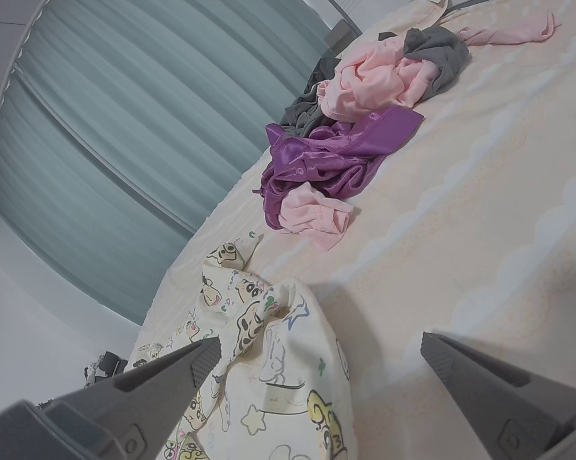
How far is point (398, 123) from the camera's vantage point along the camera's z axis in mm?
196

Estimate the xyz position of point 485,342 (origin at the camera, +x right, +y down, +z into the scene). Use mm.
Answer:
(80, 47, 59)

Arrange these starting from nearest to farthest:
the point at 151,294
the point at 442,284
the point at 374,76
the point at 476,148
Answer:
1. the point at 442,284
2. the point at 476,148
3. the point at 374,76
4. the point at 151,294

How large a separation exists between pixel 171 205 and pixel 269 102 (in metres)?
1.017

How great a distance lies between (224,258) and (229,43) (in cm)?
146.3

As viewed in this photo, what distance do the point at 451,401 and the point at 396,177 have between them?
0.569 feet

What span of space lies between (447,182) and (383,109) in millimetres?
150

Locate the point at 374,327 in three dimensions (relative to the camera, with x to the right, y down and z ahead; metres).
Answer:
(0.048, 0.056, 0.110)

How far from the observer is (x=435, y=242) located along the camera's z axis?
4.33 inches

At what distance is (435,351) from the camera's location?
66 mm

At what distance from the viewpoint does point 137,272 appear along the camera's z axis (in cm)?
178.3

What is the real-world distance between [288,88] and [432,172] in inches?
57.04

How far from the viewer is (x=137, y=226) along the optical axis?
62.05 inches

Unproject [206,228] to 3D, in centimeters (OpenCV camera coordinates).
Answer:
(-36.2, -0.5, 93.6)

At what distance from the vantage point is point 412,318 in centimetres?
9.5

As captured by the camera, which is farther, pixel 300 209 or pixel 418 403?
pixel 300 209

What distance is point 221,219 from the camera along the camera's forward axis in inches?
29.71

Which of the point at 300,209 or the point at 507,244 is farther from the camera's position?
the point at 300,209

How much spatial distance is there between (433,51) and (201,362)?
357mm

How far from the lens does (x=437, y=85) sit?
190 millimetres

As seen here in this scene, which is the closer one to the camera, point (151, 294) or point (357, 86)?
point (357, 86)

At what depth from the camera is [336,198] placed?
8.53 inches

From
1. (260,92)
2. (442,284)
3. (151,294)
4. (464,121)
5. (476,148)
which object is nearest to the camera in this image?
(442,284)
